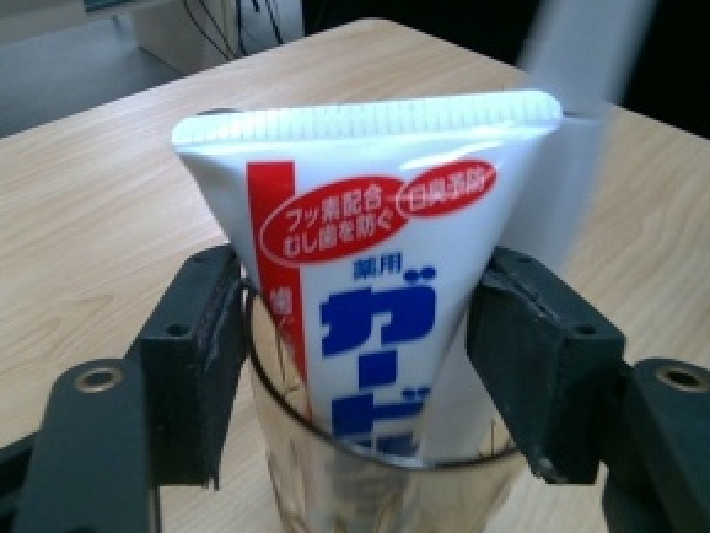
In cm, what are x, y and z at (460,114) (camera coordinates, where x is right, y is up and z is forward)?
(1.5, 2.2, 7.9)

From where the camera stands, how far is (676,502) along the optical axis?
5.5 cm

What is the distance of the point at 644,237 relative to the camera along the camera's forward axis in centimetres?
31.2

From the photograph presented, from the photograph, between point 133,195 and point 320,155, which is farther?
point 133,195

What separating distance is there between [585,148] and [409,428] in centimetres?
6.2

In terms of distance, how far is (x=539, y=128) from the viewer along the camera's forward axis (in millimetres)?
79

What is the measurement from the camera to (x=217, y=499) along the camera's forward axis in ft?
0.619

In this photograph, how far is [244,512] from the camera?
0.614ft

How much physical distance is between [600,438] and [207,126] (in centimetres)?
7.0

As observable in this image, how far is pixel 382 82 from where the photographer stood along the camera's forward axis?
434 mm

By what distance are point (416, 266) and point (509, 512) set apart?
149 millimetres

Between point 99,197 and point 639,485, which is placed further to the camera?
point 99,197

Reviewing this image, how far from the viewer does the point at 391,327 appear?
0.288 ft

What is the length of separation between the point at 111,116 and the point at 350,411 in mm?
356

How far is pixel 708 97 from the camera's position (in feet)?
2.437

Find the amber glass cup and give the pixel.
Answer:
[372, 487]

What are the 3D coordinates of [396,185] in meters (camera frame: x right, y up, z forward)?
(0.006, 0.011, 0.076)

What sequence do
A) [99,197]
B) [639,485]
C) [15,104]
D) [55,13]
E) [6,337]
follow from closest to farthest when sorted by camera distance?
1. [639,485]
2. [6,337]
3. [99,197]
4. [55,13]
5. [15,104]
